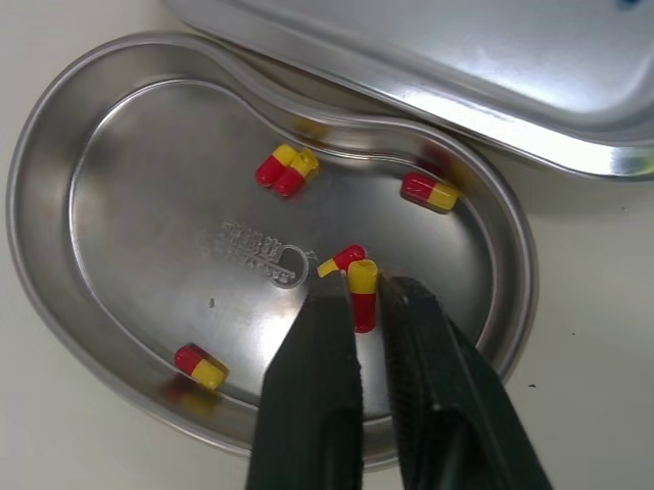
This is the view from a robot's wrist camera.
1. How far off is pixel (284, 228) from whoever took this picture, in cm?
15.5 cm.
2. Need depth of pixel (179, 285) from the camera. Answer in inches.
6.4 in.
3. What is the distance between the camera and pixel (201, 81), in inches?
6.0 in.
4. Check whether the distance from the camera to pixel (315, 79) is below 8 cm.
Nope.
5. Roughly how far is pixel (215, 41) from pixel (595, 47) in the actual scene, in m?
0.132 m.
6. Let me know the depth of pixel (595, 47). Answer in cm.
13.8 cm.
